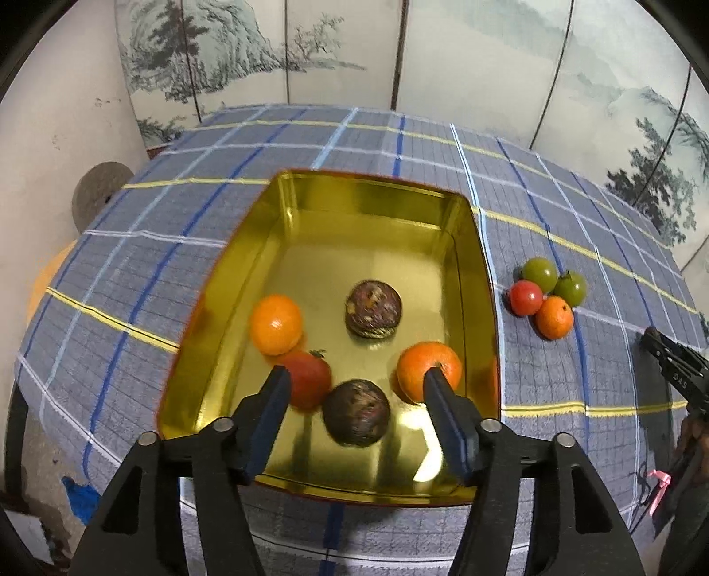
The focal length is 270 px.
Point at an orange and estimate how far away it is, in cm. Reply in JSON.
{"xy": [277, 321], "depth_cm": 16.1}
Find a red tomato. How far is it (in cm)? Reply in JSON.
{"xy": [525, 294], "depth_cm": 19.2}
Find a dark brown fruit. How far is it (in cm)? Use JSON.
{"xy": [355, 410], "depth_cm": 13.7}
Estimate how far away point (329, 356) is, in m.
0.18
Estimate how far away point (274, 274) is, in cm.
21.7
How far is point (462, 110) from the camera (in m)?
0.67
